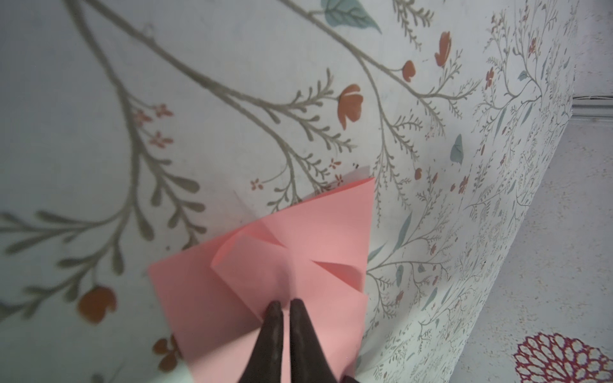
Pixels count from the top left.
Prompt: If the end effector should aim straight at the paper near (298, 254), what in-plane move is needed, in centimeters?
Response: Right by 0.5cm, then up by 2.1cm.

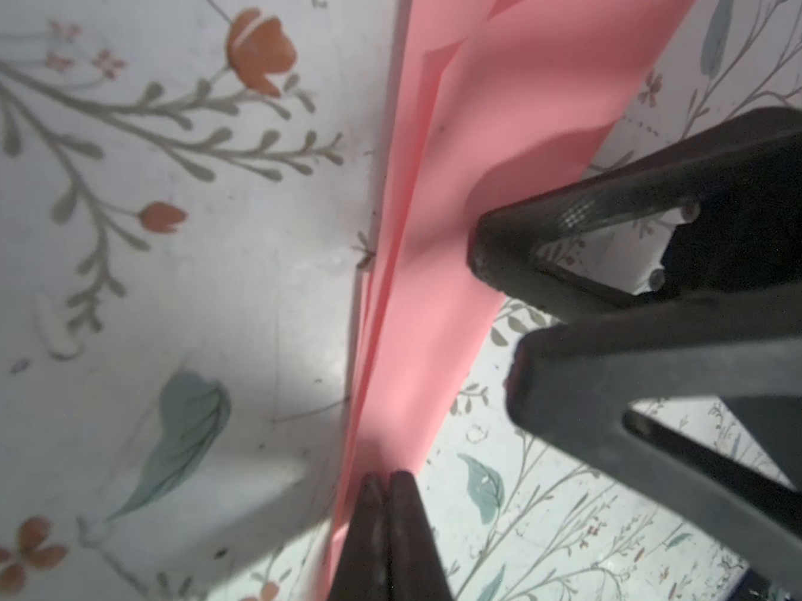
Prompt: If the end effector should aim straight at the pink paper near (553, 2), what in-plane move is needed, in centimeters?
Response: Right by 3.8cm, then up by 9.8cm.

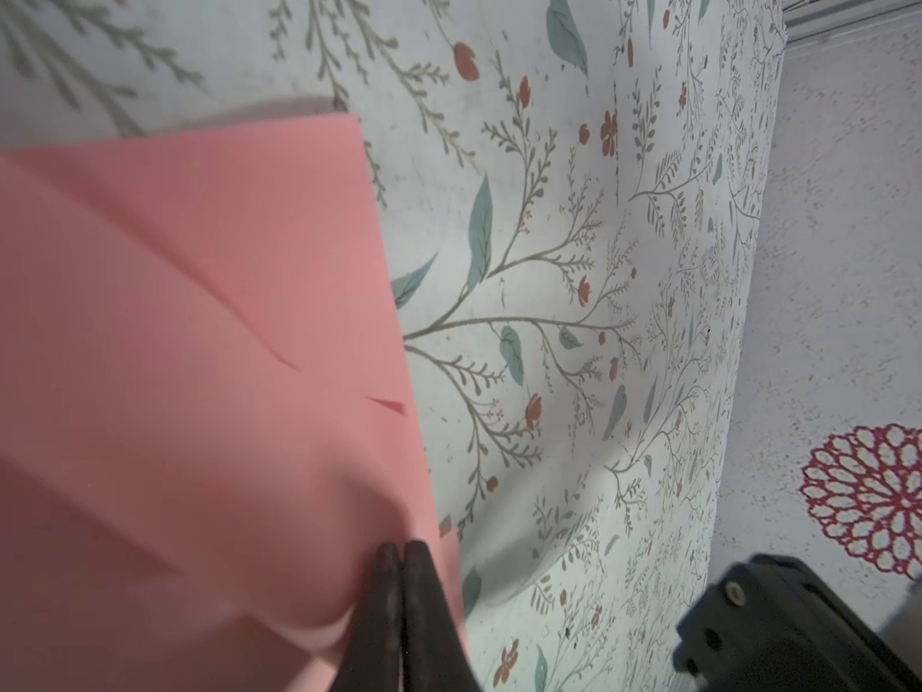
Prompt: If the end effector should aim straight at the pink paper near (225, 493), what in-plane move is needed, in centimeters?
Response: Left by 3.0cm, then up by 3.6cm.

